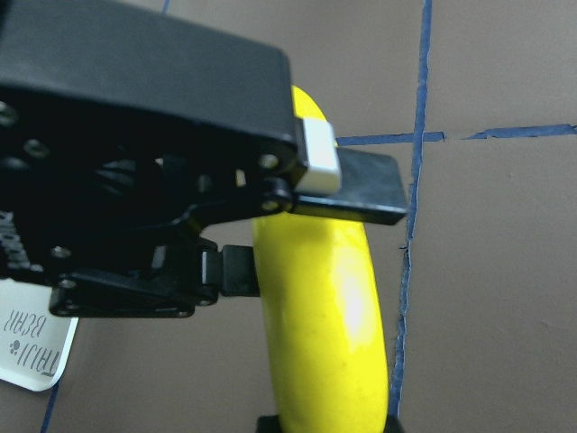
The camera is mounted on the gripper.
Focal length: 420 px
distance camera the spot at pixel (2, 55)
In cm, please. Number only. 8.1
The spot at pixel (511, 394) or the spot at pixel (437, 230), farther from camera? spot at pixel (437, 230)
Which is closer to where the photo was taken from, the spot at pixel (518, 380) or the spot at pixel (343, 294)? spot at pixel (343, 294)
